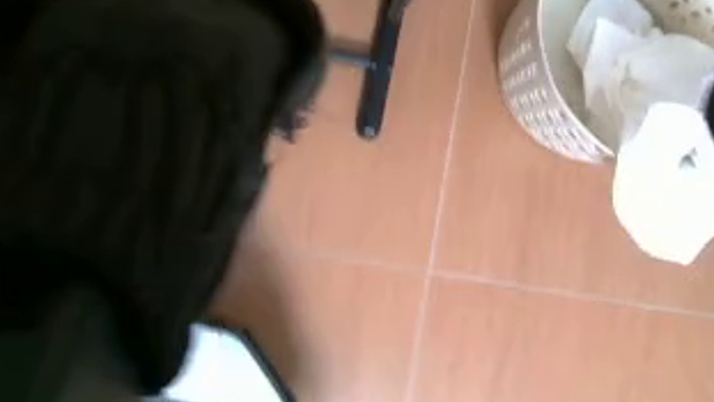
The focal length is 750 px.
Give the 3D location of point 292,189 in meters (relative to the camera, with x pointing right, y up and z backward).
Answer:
(-0.104, 0.022, -1.258)

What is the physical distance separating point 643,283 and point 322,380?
0.585 m

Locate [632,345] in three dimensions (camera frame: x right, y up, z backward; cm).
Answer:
(48.7, -25.3, -131.8)

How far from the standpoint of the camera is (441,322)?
1.283m

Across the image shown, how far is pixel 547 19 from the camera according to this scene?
126.2 cm

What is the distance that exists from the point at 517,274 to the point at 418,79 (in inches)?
14.85

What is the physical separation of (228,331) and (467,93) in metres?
0.577

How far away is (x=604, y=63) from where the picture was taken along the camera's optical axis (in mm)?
1198

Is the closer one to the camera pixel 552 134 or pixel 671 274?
pixel 552 134

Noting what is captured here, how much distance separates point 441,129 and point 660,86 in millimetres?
391

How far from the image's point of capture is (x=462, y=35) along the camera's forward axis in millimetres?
1279

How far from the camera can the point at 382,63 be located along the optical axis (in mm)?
1236

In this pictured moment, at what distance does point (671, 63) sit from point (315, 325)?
2.270ft

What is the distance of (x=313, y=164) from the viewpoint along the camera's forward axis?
126.0cm

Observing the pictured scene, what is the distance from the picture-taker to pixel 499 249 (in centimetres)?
129.2

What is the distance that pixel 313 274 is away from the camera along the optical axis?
1.263 metres

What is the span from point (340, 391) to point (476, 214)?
36.9 cm

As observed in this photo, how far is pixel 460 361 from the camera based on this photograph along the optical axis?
4.218 feet

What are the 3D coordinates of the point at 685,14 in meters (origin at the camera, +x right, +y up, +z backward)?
(0.558, 0.315, -1.209)
